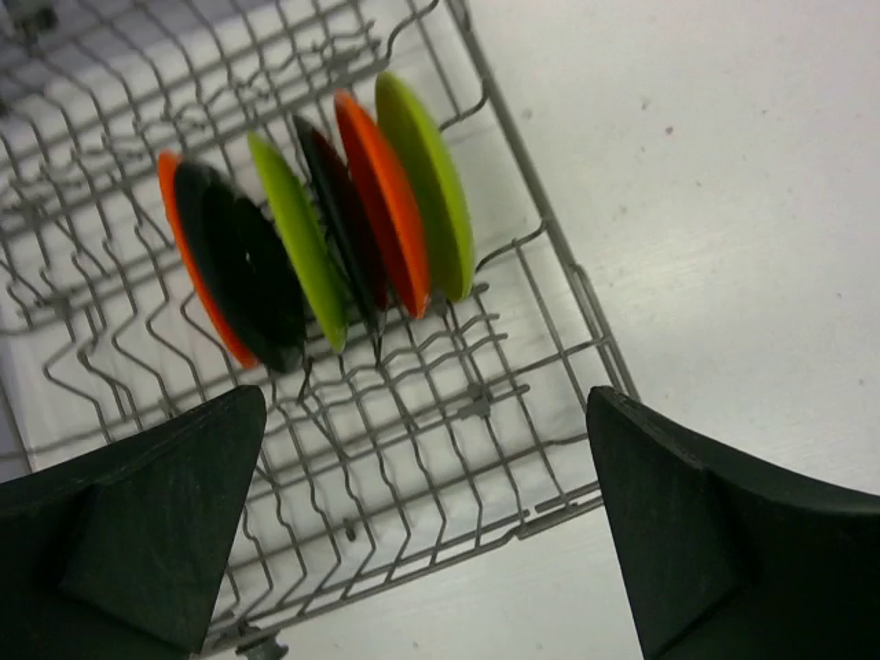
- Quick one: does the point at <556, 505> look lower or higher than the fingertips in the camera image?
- lower
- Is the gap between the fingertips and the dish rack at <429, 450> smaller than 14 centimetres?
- no
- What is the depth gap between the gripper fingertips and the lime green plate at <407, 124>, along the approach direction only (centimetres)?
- approx. 18.9 centimetres
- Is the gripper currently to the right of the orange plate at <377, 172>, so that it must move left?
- yes
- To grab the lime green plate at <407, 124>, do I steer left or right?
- left
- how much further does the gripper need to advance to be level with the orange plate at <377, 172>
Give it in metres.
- approx. 0.154 metres
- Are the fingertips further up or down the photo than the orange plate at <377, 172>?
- down
